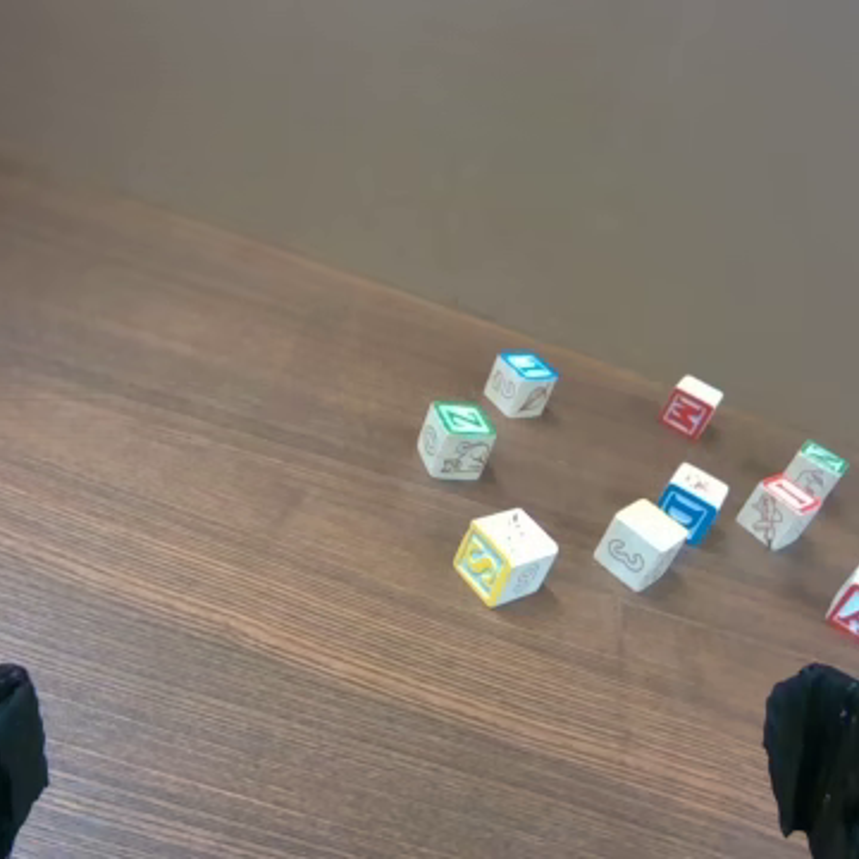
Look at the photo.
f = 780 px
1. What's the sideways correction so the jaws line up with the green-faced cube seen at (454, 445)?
right: 17 mm
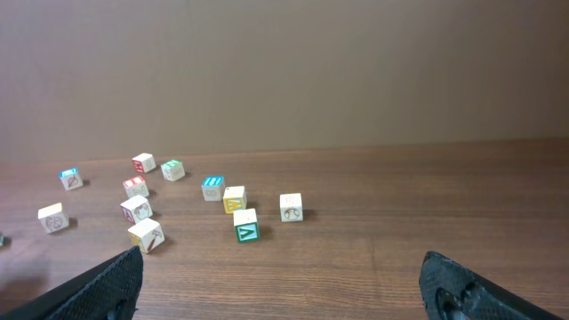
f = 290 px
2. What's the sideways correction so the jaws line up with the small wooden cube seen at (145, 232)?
left: 177 mm
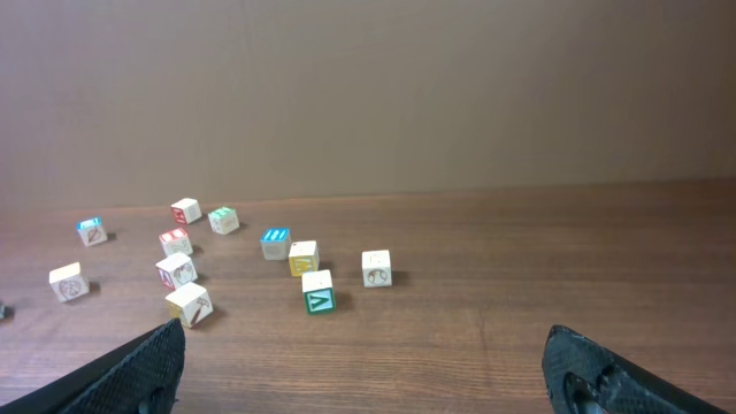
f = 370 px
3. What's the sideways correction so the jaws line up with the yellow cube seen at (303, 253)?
left: 73 mm
